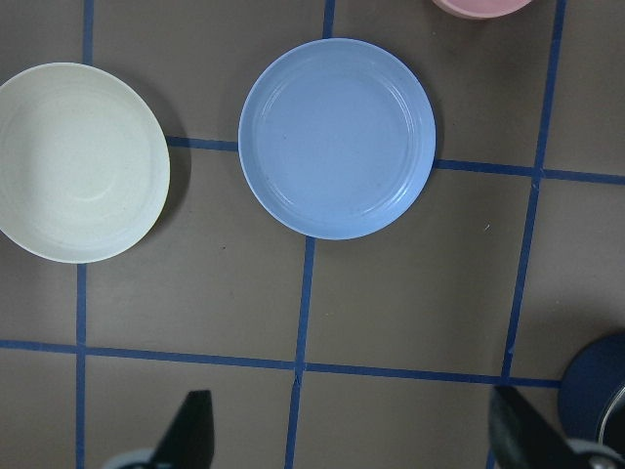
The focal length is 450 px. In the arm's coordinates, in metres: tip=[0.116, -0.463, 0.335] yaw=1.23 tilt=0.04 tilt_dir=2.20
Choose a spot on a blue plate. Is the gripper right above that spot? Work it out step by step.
Blue plate: at (337, 131)
Where the gripper would land: (320, 261)
Offset right in the picture ≈ 0.022 m
Offset up in the picture ≈ 0.139 m
Picture right, in the arm's axes = (cos(yaw), sin(yaw)) = (cos(1.23), sin(1.23)) = (0.334, 0.942)
Picture up, in the arm's axes = (-sin(yaw), cos(yaw)) = (-0.942, 0.334)
Move = offset right × picture right + offset up × picture up = 0.022 × (0.334, 0.942) + 0.139 × (-0.942, 0.334) = (-0.124, 0.067) m
Target = tip + move = (0.116, -0.463) + (-0.124, 0.067) = (-0.008, -0.396) m
Length of the move = √((-0.124)² + 0.067²) = 0.141 m
Lined up (within 0.02 m)? 0.141 ≥ 0.02, so no
